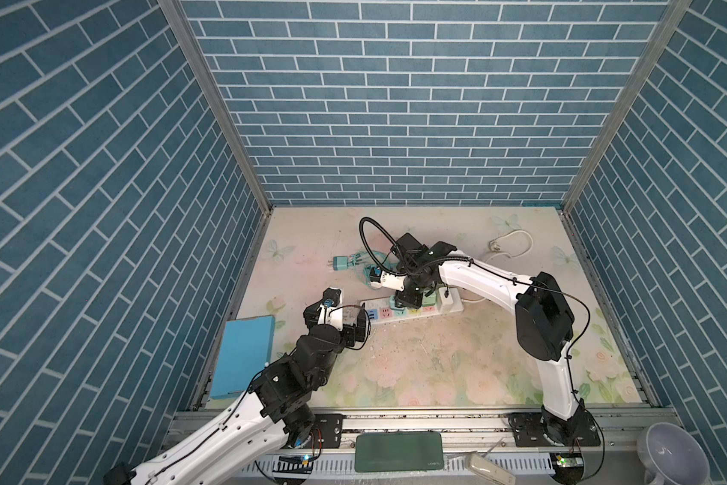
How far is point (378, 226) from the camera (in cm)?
72.8
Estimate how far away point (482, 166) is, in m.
1.140
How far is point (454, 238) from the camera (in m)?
1.151
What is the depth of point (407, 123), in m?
1.001
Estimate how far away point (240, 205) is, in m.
1.093
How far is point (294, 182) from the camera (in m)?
1.190
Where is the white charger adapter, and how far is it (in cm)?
(447, 303), 88.4 cm
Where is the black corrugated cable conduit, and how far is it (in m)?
(365, 218), 0.746 m
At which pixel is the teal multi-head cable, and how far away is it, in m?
(371, 257), 0.781 m
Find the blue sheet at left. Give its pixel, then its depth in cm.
(245, 350), 85.0 cm
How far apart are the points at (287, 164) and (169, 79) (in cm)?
41.4
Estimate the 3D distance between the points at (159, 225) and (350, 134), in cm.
58.8
